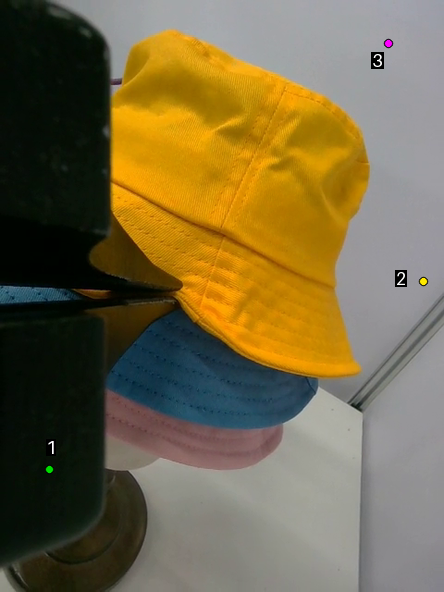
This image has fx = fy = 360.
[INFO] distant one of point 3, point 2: point 2
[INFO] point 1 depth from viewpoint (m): 0.031
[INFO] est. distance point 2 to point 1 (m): 0.783
